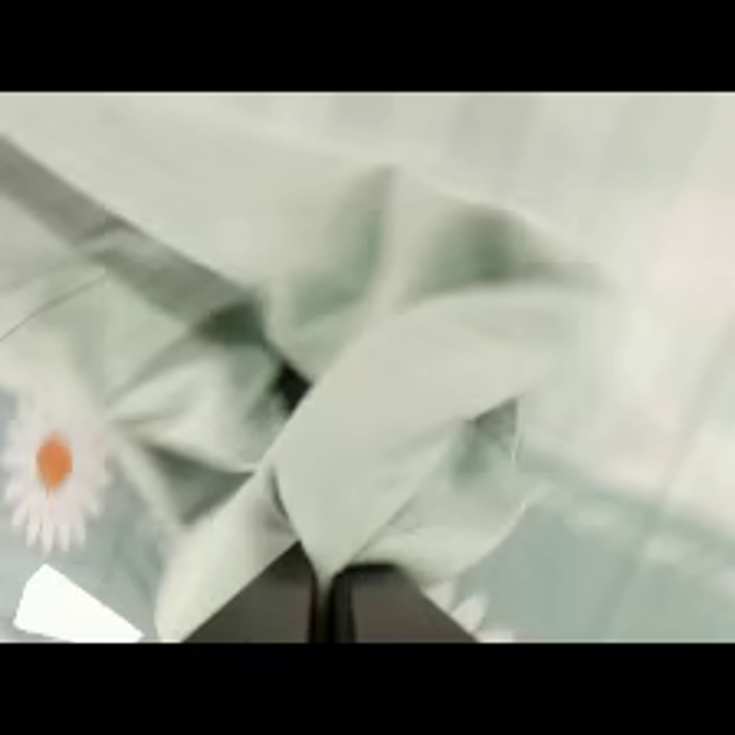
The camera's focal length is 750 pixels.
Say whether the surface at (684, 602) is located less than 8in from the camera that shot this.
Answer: nope
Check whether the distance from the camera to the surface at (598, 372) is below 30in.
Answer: yep
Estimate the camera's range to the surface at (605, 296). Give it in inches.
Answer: 13.2in
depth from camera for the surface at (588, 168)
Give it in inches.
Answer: 13.1in
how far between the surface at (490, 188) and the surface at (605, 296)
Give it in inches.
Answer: 2.9in
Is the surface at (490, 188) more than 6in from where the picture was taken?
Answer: yep
